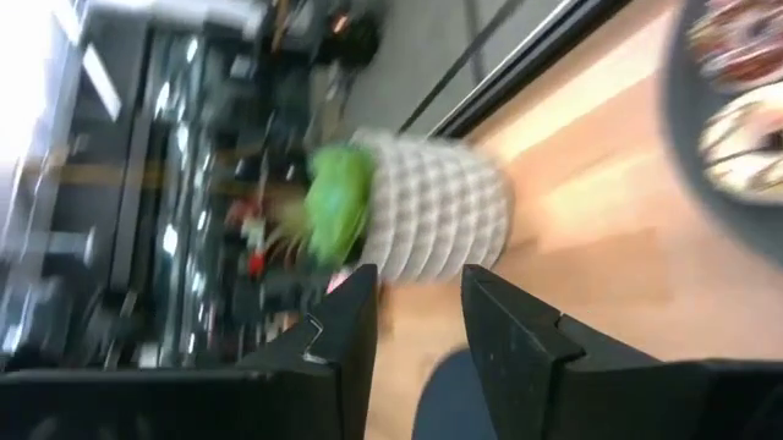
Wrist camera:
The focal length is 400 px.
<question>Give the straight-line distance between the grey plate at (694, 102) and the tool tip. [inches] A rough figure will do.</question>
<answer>7 in</answer>
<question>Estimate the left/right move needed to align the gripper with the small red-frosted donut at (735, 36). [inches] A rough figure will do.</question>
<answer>6 in to the right</answer>
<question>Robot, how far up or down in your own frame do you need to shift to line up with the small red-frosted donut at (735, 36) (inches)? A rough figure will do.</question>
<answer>3 in up</answer>
